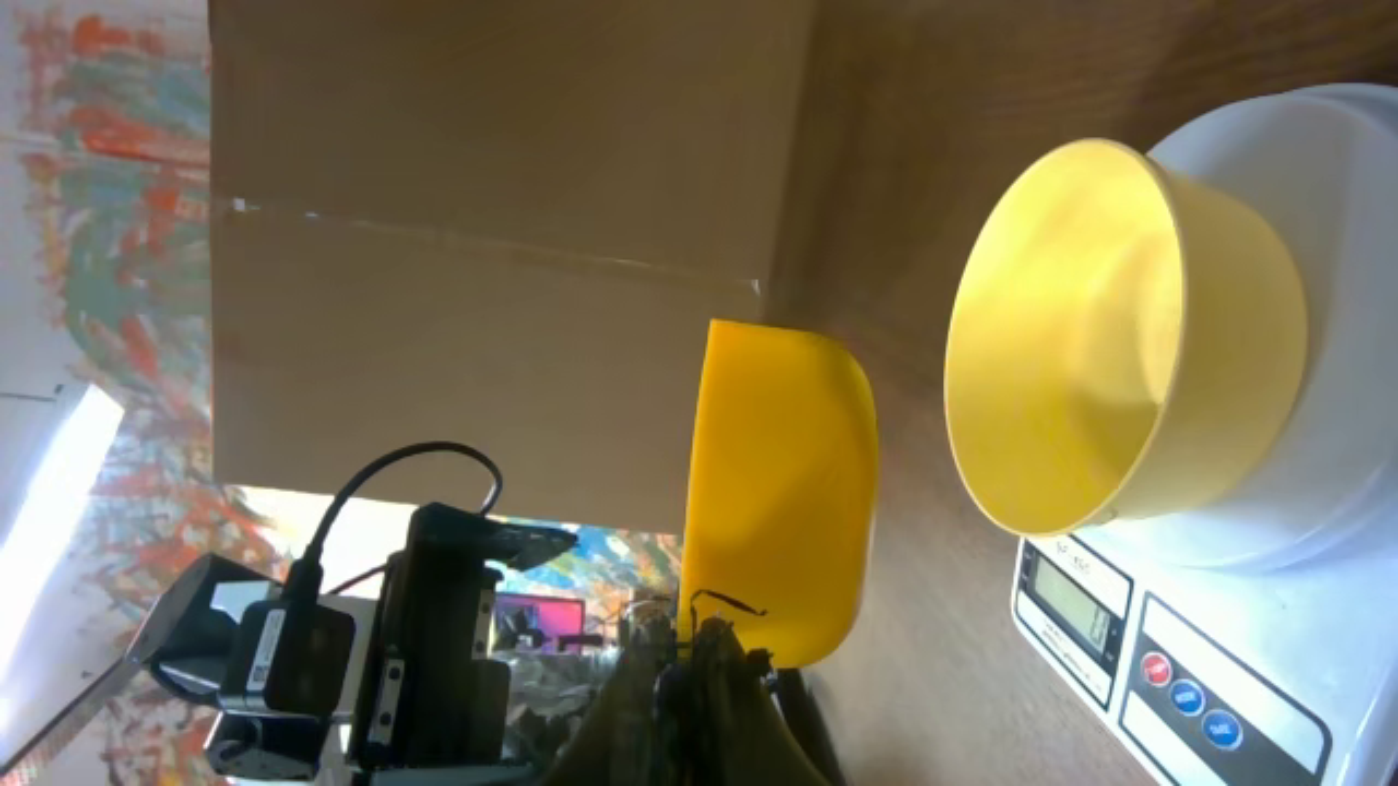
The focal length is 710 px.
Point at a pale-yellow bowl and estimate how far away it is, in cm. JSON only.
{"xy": [1128, 339], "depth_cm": 23.9}
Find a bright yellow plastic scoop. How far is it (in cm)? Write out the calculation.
Position in the image: (783, 461)
Edges: (688, 487), (873, 507)
Apparent size = sqrt((873 - 688)**2 + (507 - 487)**2) = 186 px
Real size ~ 2.9 cm
Depth = focal length * real size / apparent size = 710 * 2.9 / 186 = 11.1 cm
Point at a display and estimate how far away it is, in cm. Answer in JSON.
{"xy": [1084, 614], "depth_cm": 27.6}
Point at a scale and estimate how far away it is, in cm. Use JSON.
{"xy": [1206, 614], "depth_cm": 21.7}
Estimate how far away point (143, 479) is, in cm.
237.6
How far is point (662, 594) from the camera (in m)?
2.901
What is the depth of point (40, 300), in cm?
219.0
